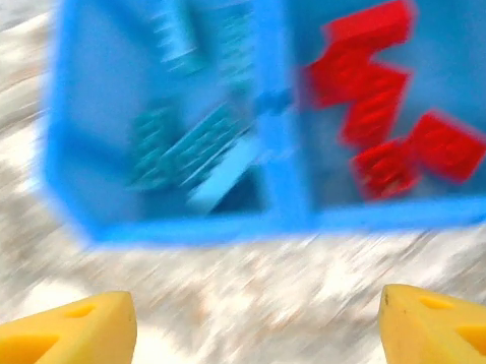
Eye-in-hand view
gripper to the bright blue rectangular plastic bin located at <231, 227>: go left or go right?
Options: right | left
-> left
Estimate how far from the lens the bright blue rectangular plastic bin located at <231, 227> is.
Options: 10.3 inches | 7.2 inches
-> 10.3 inches
